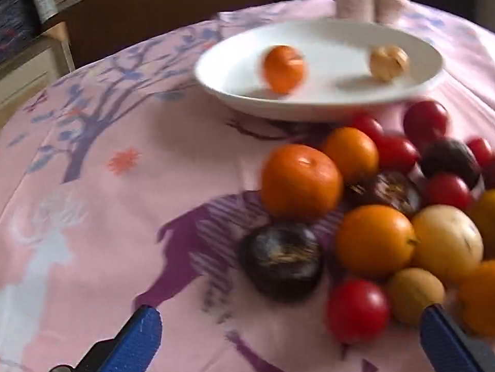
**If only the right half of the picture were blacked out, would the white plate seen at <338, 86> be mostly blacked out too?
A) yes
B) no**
A) yes

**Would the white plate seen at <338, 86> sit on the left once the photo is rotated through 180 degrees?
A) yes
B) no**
A) yes

